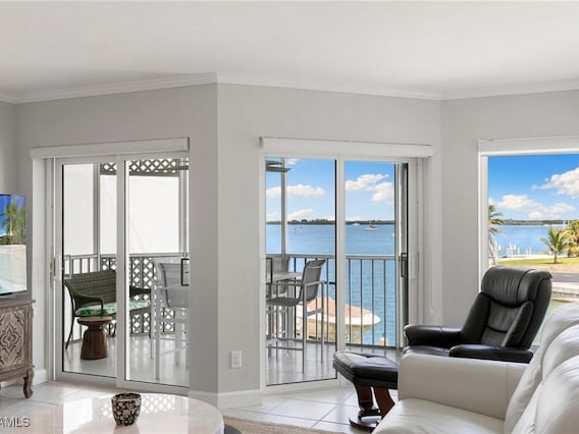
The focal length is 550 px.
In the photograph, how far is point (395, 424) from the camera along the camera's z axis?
2.40 m

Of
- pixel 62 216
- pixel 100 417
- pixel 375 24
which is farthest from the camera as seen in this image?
pixel 62 216

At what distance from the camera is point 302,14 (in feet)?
10.2

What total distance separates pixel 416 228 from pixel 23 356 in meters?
3.50

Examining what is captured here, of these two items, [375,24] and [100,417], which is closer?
[100,417]

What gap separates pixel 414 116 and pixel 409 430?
3.11 m

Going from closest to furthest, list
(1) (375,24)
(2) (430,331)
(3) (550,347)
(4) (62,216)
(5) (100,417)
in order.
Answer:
(3) (550,347) < (5) (100,417) < (1) (375,24) < (2) (430,331) < (4) (62,216)

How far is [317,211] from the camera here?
4779 mm

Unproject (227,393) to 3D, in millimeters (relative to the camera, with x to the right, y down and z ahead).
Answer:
(-479, 1372, 4286)

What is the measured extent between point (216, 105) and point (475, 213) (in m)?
2.37

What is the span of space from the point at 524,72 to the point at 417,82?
81 centimetres

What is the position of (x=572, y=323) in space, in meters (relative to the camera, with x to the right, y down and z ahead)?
(1.23, 0.46, 2.42)

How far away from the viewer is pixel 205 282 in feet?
14.3

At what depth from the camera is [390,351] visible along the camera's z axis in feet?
16.3

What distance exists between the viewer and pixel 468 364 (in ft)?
9.31

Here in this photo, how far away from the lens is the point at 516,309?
3.91 m

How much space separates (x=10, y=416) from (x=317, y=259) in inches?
104

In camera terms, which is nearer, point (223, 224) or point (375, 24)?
point (375, 24)

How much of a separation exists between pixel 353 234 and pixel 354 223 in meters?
0.10

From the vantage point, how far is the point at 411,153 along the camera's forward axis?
4785 millimetres

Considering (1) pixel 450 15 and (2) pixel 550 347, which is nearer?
(2) pixel 550 347

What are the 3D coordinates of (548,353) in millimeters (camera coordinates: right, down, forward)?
(1050, 551, 2246)

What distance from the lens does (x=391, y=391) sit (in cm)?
455
